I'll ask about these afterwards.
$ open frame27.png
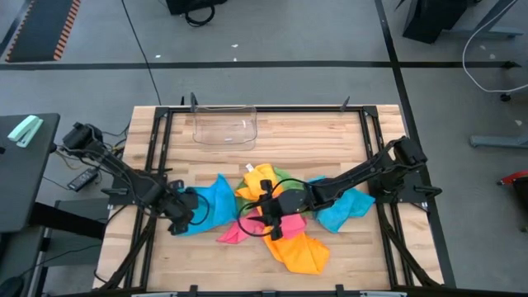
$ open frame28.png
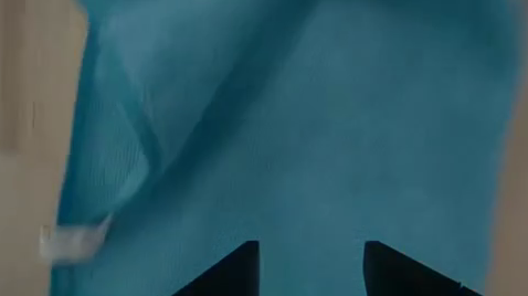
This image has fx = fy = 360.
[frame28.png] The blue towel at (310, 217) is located 50 millimetres from the end effector's fingertips.
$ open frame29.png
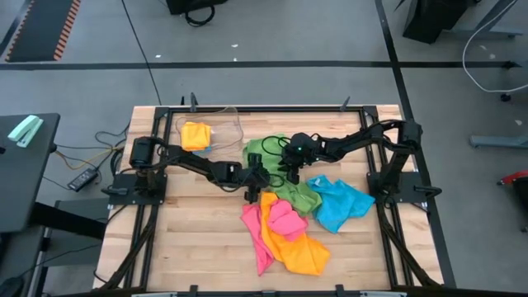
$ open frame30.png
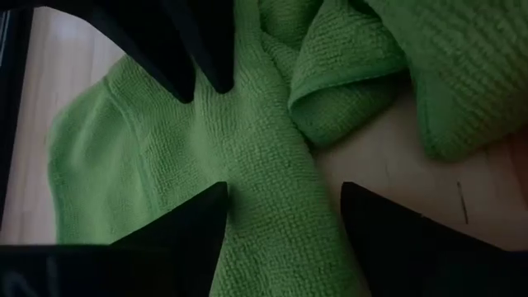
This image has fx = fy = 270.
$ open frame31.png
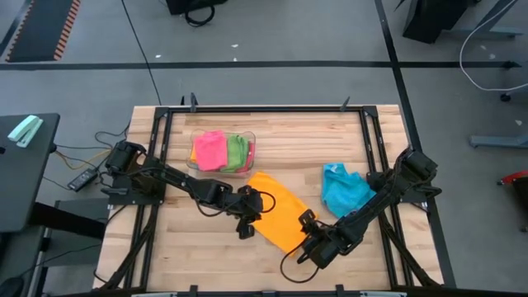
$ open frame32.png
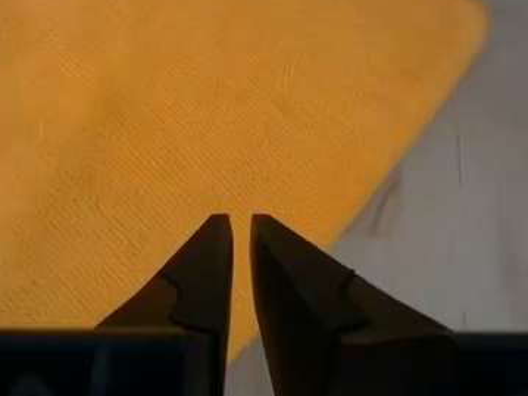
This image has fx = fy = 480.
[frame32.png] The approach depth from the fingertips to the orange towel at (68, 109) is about 64 millimetres.
